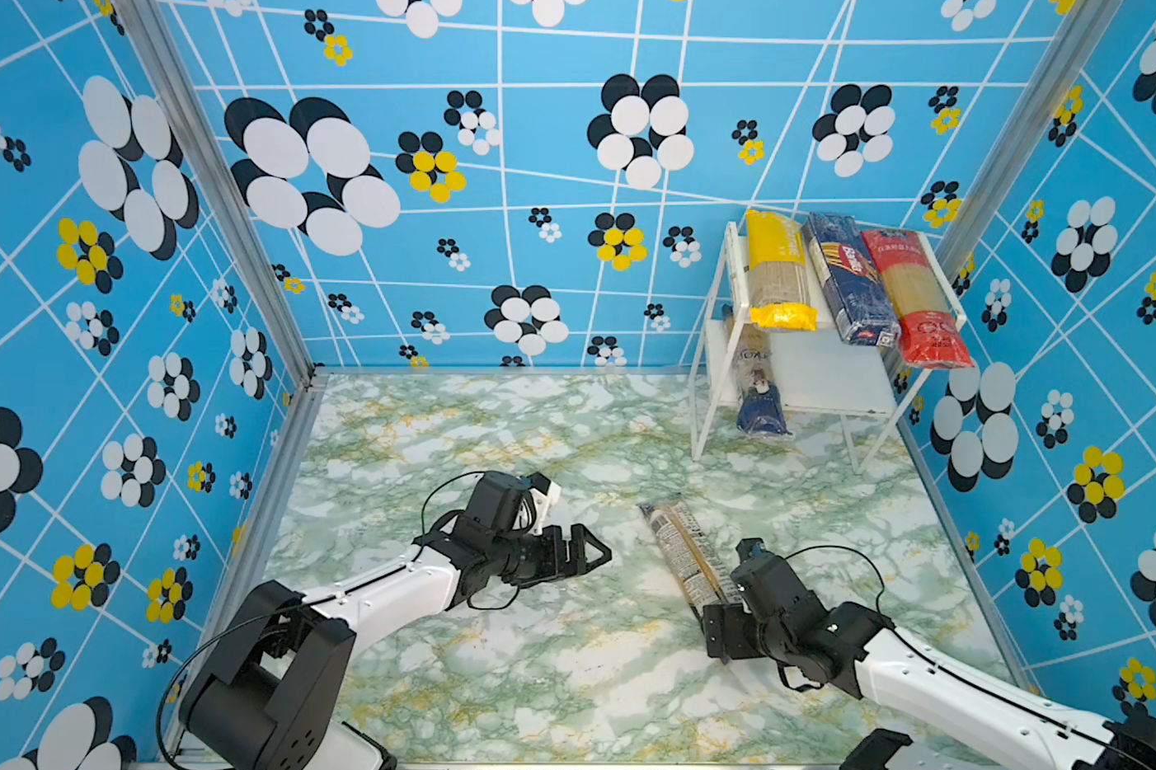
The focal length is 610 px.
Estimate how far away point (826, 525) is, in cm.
100.3
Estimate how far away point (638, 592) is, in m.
0.93
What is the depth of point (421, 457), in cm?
109.6
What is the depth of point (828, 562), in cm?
96.1
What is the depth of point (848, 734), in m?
0.81
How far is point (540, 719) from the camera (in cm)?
81.9
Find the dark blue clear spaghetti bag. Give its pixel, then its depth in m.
(762, 408), 0.900 m
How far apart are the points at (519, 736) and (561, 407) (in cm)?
58.1
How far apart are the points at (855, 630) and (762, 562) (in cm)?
11.7
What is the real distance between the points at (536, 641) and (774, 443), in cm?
55.9
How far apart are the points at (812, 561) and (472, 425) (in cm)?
63.0
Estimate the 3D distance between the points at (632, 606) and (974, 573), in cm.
58.0
